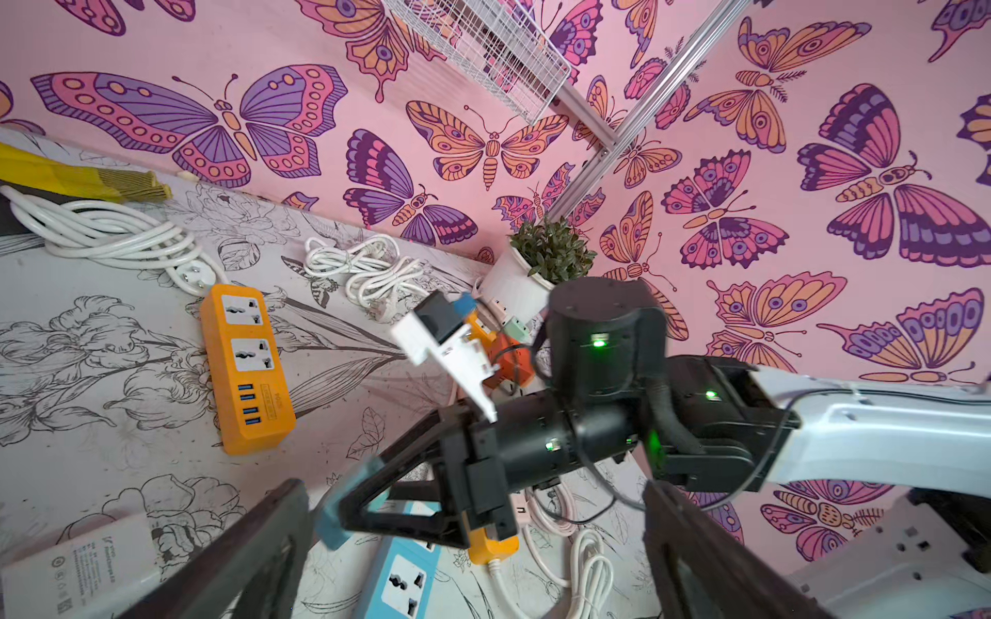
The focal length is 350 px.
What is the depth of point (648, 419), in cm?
19.9
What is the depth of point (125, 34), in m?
0.377
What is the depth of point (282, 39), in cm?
44.2
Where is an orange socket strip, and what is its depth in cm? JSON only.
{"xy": [256, 416], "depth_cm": 30.2}
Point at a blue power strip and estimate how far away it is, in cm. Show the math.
Location: (404, 566)
Endpoints: (369, 576), (430, 590)
Size in the image = √((430 − 369)² + (590 − 576)²) = 63 px
Real size ≈ 5.3 cm
Depth = focal length × real size ÷ size in the image = 350 × 5.3 ÷ 63 = 29.4 cm
